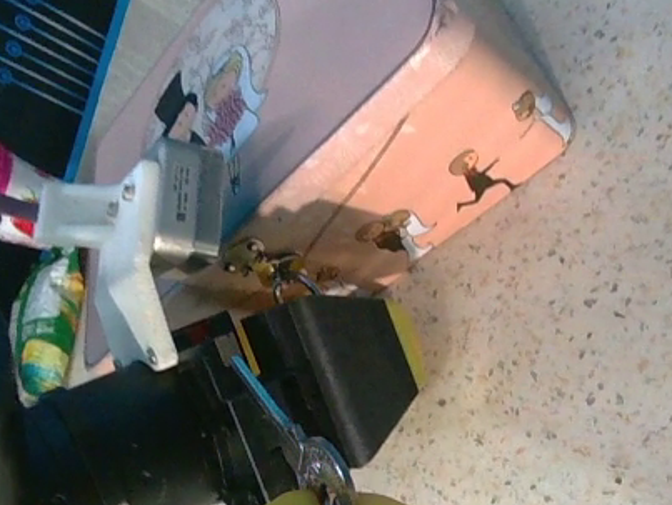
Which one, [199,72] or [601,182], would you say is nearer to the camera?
[601,182]

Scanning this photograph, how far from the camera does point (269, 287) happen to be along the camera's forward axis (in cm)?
27.6

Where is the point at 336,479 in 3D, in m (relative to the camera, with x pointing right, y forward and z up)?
(0.000, 0.086, -0.031)

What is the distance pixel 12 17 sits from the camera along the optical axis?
30.88 inches

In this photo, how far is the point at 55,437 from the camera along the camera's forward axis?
0.615ft

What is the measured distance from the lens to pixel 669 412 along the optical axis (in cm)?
19.8

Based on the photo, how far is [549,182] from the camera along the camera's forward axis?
0.26 metres

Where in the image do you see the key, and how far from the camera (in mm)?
(325, 470), 87 mm

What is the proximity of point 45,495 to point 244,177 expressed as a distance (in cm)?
14.0

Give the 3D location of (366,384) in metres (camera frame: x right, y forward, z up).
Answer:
(0.010, 0.213, -0.043)

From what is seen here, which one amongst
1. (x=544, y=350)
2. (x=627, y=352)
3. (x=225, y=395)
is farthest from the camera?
(x=544, y=350)

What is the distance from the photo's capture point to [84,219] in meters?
0.23

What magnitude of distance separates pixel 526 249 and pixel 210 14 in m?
0.21

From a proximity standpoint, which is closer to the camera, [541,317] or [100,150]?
[541,317]

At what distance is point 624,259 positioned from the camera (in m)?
0.23

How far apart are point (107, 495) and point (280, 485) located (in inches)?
1.97

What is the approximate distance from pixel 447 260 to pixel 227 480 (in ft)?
0.44

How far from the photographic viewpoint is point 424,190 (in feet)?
0.85
